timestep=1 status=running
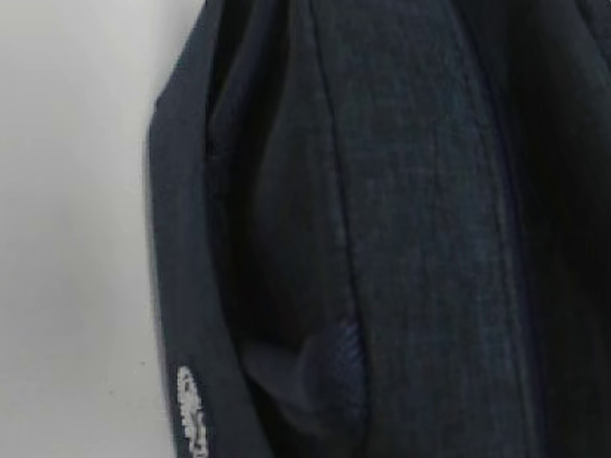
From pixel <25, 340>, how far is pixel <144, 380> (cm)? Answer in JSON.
{"value_cm": 6.0}
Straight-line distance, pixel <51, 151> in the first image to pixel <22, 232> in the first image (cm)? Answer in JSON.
{"value_cm": 4.3}
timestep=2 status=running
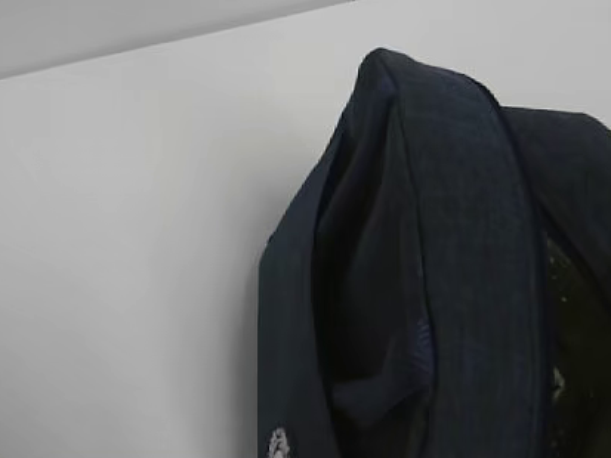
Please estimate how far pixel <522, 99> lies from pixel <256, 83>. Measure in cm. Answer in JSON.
{"value_cm": 20.5}
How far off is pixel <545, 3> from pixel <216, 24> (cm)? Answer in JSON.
{"value_cm": 28.5}
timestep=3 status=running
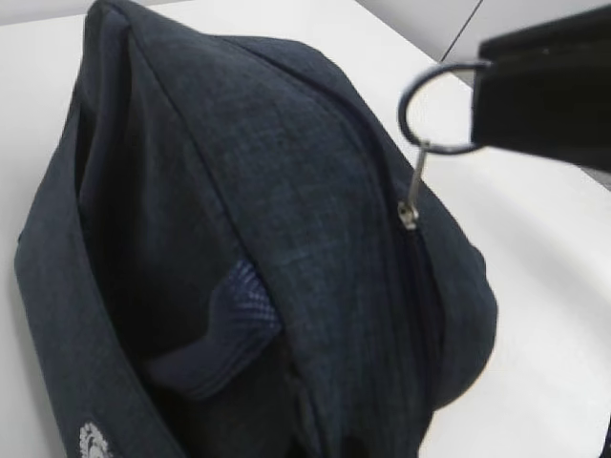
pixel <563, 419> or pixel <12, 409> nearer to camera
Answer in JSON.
{"value": "pixel <12, 409>"}
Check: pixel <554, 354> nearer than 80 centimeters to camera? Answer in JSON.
{"value": true}
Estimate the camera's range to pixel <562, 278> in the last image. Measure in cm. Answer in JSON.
{"value_cm": 45.6}
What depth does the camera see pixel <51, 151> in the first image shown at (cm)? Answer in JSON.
{"value_cm": 37.7}
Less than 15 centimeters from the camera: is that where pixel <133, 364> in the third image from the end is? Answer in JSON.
{"value": false}
